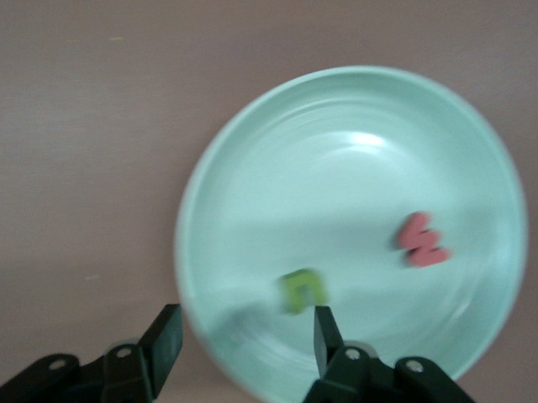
[request] How much higher or lower than the tool line is the green plate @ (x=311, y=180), as seen by the wrist camera?
Options: down 6.9 centimetres | up 6.9 centimetres
[reply] up 6.9 centimetres
[request] What's the lateral misalignment of the green plate relative to the jaws?
Options: right 3.5 centimetres | left 3.5 centimetres
[reply] right 3.5 centimetres
[request] Compute the distance along the gripper's forward axis from the finger tips to the green plate.
Options: 7.4 centimetres | 14.5 centimetres | 3.7 centimetres
[reply] 3.7 centimetres
